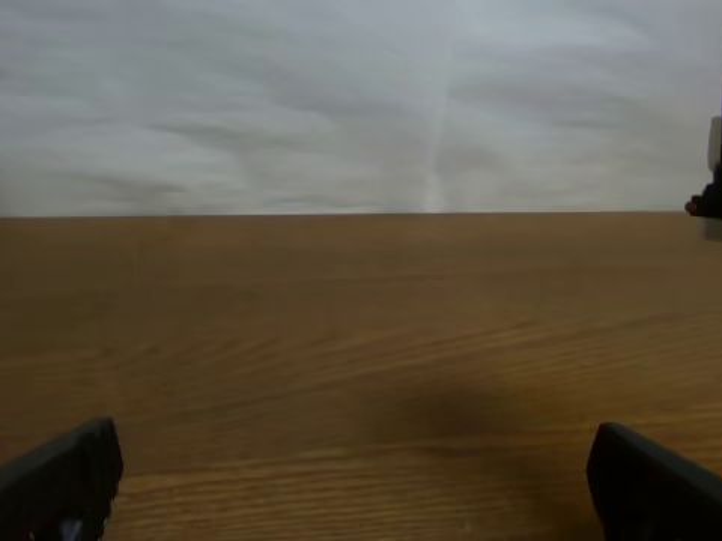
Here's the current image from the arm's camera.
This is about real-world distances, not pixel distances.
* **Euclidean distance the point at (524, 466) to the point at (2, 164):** 61.0 cm
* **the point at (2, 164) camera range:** 53.7 cm
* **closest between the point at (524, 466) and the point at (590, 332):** The point at (524, 466)
